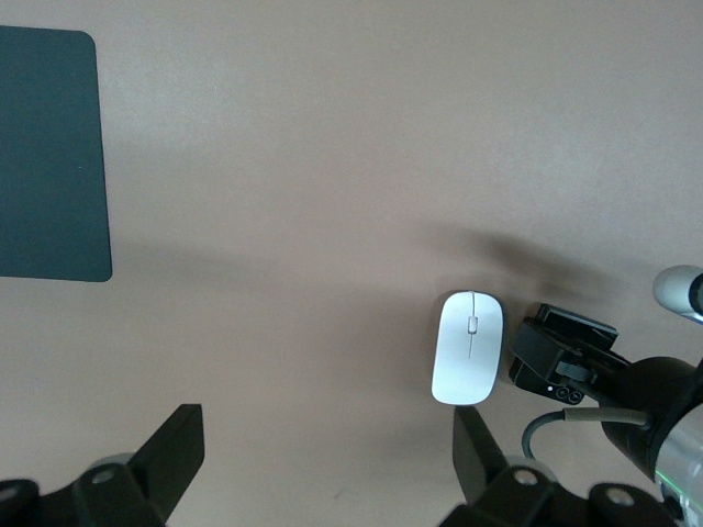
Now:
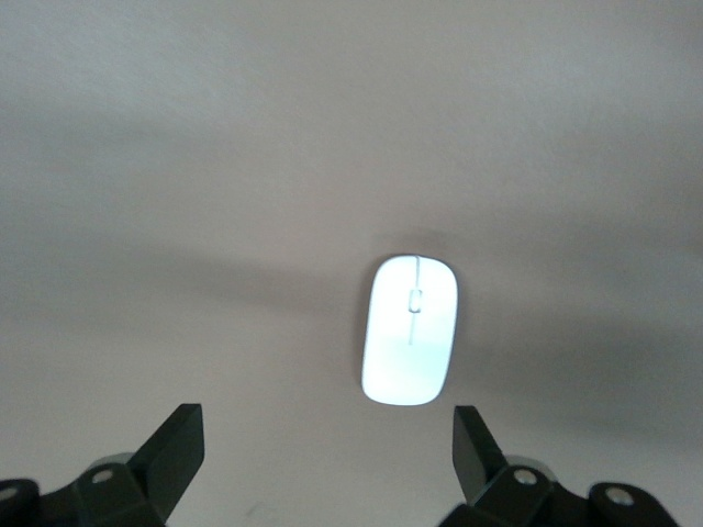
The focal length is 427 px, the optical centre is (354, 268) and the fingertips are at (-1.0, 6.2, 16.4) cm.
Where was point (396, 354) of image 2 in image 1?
[458, 365]
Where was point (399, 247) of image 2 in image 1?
[460, 284]
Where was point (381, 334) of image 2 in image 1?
[447, 349]
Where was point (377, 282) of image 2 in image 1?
[444, 311]
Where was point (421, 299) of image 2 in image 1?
[476, 323]
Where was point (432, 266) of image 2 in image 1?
[484, 299]
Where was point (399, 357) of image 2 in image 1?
[460, 367]
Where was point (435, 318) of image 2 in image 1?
[487, 338]
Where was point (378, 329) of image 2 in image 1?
[445, 346]
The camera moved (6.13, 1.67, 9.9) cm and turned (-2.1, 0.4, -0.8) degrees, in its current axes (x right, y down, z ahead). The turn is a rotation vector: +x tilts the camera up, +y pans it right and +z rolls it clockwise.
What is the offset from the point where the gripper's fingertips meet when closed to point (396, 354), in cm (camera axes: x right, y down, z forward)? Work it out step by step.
Same point in image 1: (458, 365)
Lens distortion: small
Without the rotation = (458, 365) rotated by (2.1, -0.4, 0.8) degrees = (453, 350)
Shift in x = 453 - 396 = 57 px
Pixels from centre = 453 - 354 = 99 px
Depth = (focal length * move right - pixels from centre * move ahead) / shift = (427 * 6.13 - 99 * 9.9) / 57 = (2617.51 - 980.1) / 57 = 1637.41 / 57 = 28.7 cm
Right of the camera = (x - centre x) * depth / focal length = (396 - 354) * 28.7 / 427 = 2.8 cm
Down from the camera = (y - centre y) * depth / focal length = (354 - 268) * 28.7 / 427 = 5.8 cm
From the fingertips = (right, down, depth) - fingertips = (2.8, 5.8, 28.7) - (-1.0, 6.2, 16.4) = (3.8, -0.4, 12.3) cm
Between the fingers? no
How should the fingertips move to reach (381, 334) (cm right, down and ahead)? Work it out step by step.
Same point in image 1: (447, 349)
Lens distortion: small
Without the rotation = (447, 349) rotated by (2.1, -0.4, 0.8) degrees = (442, 334)
Shift in x = 442 - 381 = 61 px
Pixels from centre = 442 - 354 = 88 px
Depth = (focal length * move right - pixels from centre * move ahead) / shift = (427 * 6.13 - 88 * 9.9) / 61 = (2617.51 - 871.2) / 61 = 1746.31 / 61 = 28.6 cm
Right of the camera = (x - centre x) * depth / focal length = (381 - 354) * 28.6 / 427 = 1.8 cm
Down from the camera = (y - centre y) * depth / focal length = (334 - 268) * 28.6 / 427 = 4.4 cm
From the fingertips = (right, down, depth) - fingertips = (1.8, 4.4, 28.6) - (-1.0, 6.2, 16.4) = (2.8, -1.8, 12.2) cm
Between the fingers? no
